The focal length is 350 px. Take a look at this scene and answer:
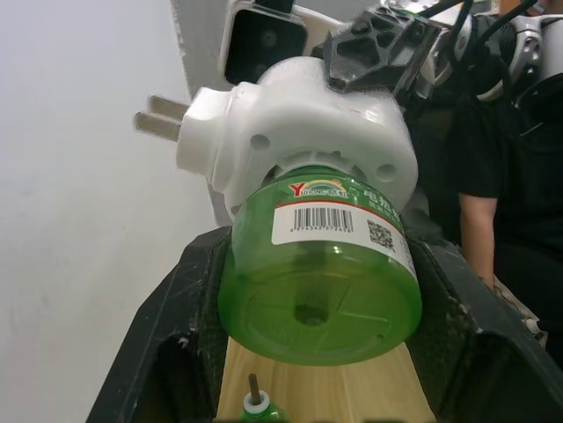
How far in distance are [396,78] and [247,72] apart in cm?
9.6

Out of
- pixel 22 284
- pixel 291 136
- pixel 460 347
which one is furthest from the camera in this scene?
pixel 22 284

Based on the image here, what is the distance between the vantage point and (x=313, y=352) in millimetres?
86

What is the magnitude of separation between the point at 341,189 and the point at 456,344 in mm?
39

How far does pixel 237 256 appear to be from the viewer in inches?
2.81

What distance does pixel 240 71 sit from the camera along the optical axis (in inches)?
7.20

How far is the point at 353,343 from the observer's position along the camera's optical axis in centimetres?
7.8

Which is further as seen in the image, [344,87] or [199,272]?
[344,87]

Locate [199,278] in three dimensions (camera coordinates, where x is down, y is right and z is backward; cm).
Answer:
(1.4, -1.6, -7.0)

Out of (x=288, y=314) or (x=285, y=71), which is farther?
(x=285, y=71)

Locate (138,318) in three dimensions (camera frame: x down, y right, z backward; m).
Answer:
(0.020, -0.026, -0.064)

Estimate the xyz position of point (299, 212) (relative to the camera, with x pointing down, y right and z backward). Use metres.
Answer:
(0.001, 0.004, -0.070)

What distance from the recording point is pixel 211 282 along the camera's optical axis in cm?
7.2

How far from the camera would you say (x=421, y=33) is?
10.8 cm

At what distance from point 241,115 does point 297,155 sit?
20mm

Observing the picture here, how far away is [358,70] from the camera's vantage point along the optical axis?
102 millimetres

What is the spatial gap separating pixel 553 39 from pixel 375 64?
9.14 inches

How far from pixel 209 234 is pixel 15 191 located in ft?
0.841

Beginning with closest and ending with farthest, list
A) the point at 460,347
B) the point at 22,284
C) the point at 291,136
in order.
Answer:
the point at 460,347 → the point at 291,136 → the point at 22,284

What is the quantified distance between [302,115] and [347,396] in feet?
1.101

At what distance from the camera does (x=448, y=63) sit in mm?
255

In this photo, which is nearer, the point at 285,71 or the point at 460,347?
the point at 460,347

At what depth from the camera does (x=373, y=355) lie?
0.082 m
